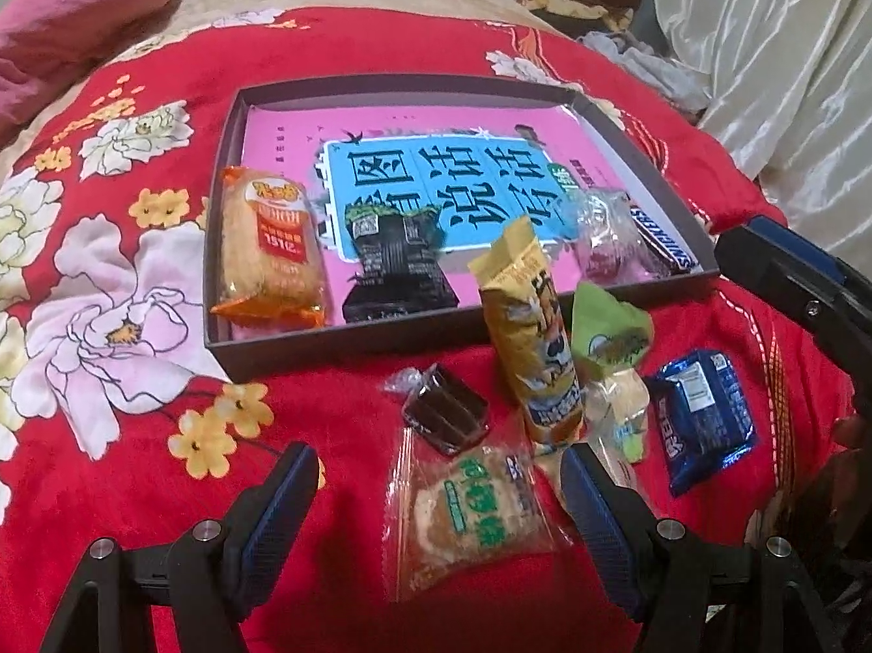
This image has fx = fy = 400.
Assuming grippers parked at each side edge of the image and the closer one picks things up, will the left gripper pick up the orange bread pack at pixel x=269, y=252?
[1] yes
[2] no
1
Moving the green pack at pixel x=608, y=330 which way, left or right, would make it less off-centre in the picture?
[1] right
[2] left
2
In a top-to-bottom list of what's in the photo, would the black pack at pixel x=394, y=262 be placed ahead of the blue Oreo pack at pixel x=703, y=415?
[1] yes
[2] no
1
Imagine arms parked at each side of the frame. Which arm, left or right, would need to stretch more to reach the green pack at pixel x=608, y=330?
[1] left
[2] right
1
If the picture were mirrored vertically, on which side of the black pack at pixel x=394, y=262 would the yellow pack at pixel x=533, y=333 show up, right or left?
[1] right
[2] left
1
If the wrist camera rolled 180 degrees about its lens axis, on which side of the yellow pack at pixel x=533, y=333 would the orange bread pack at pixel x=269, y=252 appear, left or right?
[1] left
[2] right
2
